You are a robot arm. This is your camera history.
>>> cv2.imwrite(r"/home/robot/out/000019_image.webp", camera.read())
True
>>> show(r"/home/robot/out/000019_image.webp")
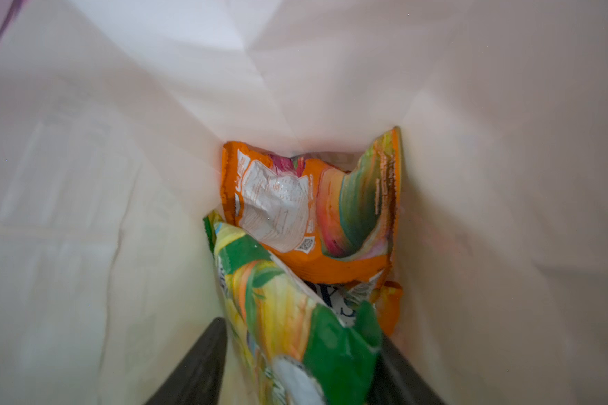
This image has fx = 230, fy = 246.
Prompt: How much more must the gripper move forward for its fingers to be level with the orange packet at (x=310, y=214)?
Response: ~7.6 centimeters

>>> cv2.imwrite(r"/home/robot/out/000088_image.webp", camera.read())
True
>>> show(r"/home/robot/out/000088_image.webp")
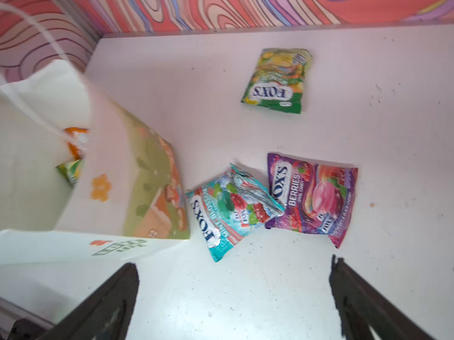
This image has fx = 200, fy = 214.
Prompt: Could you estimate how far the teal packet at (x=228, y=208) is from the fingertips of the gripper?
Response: ~25.9 centimeters

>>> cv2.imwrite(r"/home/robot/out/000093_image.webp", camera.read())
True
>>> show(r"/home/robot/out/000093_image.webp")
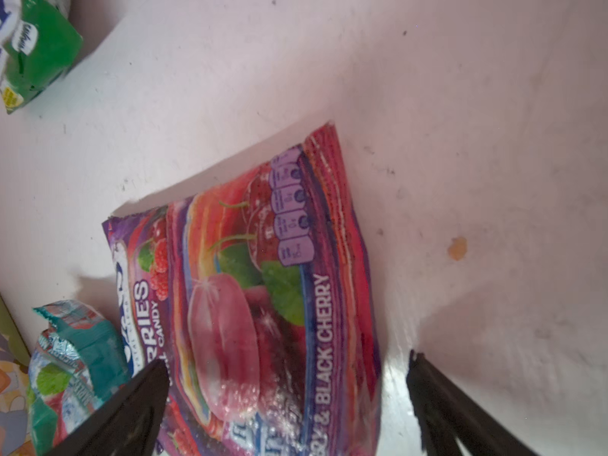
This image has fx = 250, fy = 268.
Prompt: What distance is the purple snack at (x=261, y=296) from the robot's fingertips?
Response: ~3.0 centimeters

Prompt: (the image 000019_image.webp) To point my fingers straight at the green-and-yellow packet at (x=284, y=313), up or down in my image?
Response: up

